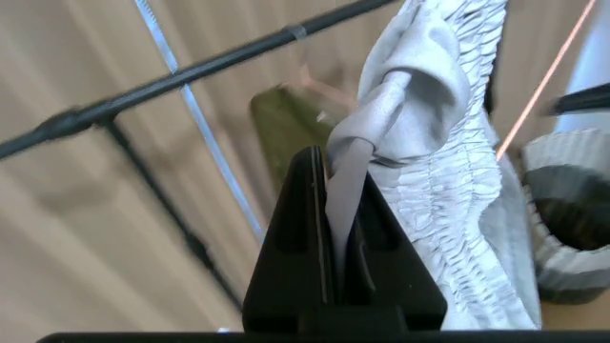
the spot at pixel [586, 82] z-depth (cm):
113.4
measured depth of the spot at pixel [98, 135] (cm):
58.0
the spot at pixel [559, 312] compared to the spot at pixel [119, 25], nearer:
spot at pixel [119, 25]
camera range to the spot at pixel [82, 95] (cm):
53.7
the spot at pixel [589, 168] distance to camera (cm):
101.2
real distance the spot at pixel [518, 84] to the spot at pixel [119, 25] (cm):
114.3
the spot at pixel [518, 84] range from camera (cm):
101.8
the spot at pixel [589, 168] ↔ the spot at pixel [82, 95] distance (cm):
142.9
